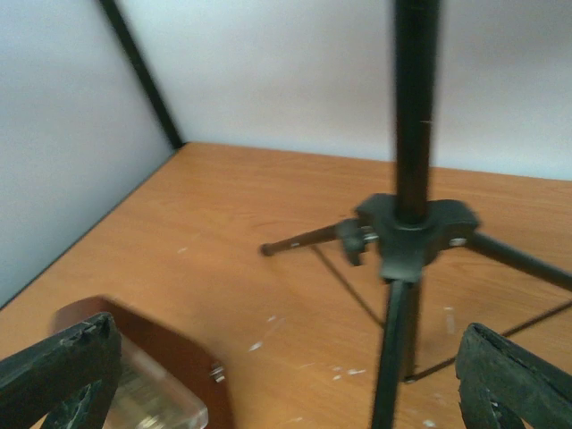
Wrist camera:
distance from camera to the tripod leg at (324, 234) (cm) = 31
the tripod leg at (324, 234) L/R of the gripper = right
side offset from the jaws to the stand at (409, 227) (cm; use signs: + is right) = +6
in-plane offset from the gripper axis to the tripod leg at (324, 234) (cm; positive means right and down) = (+3, +9)
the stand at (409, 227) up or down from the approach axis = down
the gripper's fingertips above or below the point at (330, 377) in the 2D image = above
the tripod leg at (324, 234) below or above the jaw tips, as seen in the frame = above
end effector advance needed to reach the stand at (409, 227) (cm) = 10
